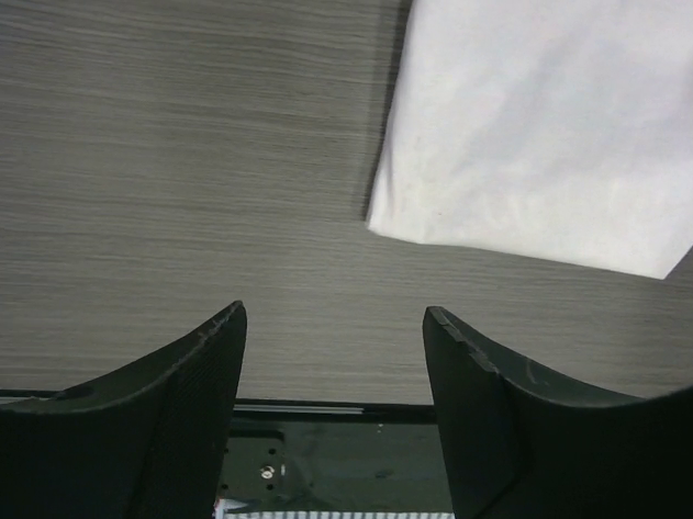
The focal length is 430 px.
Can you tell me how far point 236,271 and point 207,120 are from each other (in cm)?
11.0

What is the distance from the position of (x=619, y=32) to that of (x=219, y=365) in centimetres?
32.2

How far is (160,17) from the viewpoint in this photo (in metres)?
0.268

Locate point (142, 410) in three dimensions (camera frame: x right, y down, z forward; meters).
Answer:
(-0.033, 0.025, 0.069)

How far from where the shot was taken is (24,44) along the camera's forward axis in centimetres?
26.5

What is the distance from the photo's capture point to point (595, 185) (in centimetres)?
31.4

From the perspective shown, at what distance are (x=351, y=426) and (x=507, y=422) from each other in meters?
0.327

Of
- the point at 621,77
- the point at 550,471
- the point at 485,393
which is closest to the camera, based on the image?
the point at 550,471

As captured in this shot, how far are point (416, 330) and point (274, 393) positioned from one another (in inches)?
5.16

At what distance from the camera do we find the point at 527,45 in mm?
277

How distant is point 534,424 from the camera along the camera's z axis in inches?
2.62

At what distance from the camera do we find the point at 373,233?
1.012 feet

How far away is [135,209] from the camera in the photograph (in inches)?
11.94

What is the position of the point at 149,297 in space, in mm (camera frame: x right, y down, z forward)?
(-149, 29, 325)

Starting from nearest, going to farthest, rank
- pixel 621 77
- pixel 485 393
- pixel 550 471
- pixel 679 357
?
pixel 550 471 < pixel 485 393 < pixel 621 77 < pixel 679 357

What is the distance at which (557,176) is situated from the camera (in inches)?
12.14

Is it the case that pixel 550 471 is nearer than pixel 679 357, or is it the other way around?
pixel 550 471

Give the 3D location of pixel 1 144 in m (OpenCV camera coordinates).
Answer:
(-0.227, -0.076, 0.282)

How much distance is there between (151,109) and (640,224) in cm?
36.8

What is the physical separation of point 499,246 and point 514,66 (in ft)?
0.410

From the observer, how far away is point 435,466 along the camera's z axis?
1.313 ft

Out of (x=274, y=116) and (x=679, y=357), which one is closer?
(x=274, y=116)

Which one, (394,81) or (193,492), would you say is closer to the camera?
(193,492)
